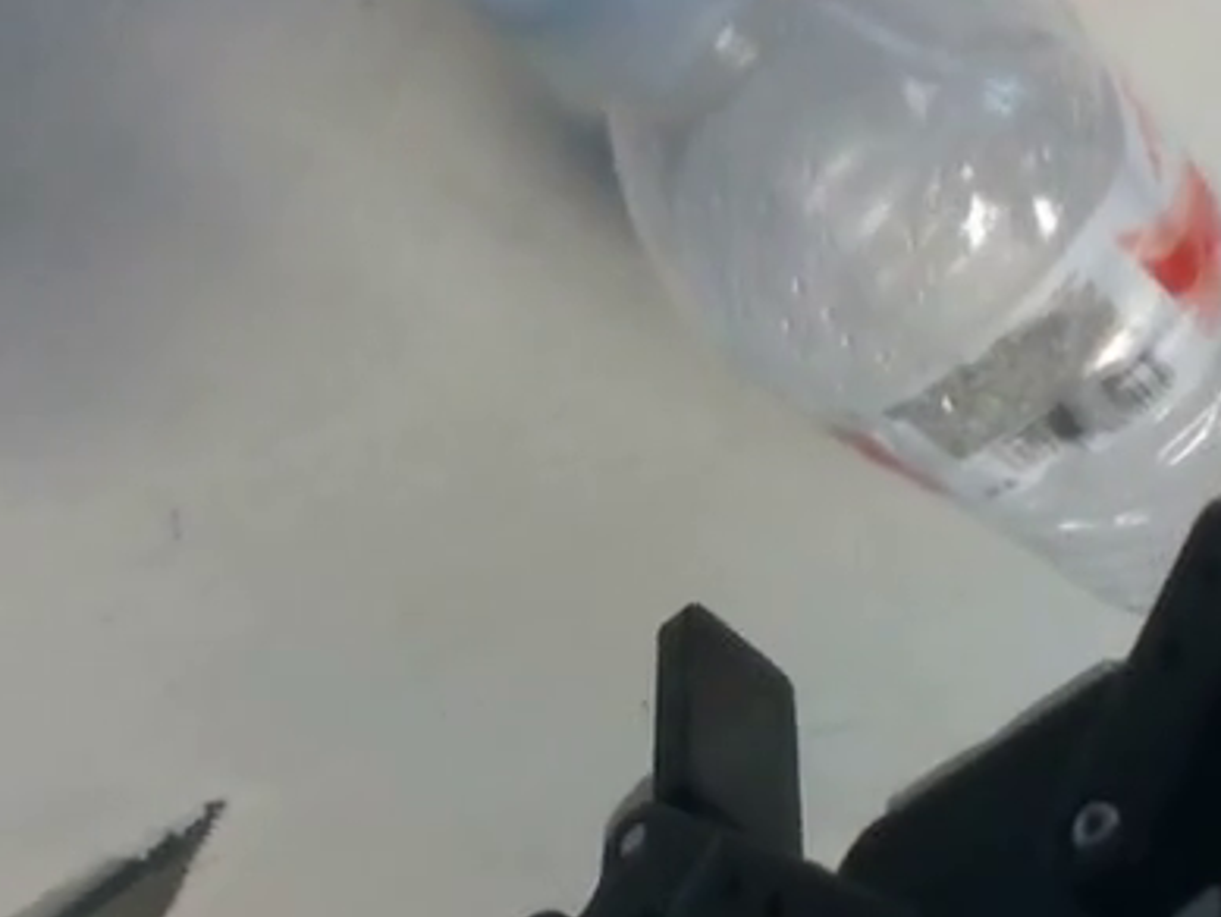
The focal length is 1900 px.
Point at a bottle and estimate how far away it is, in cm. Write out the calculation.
Pixel: (918, 189)
Opposite edges: (711, 334), (1086, 44)
Size in pixels = sqrt((1086 - 711)^2 + (334 - 44)^2) = 474 px
Actual size ≈ 5.9 cm
Depth = focal length * actual size / size in pixels = 1900 * 5.9 / 474 = 23.6 cm
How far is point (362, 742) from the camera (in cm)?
42.1
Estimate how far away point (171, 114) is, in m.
0.250
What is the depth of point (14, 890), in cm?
42.0
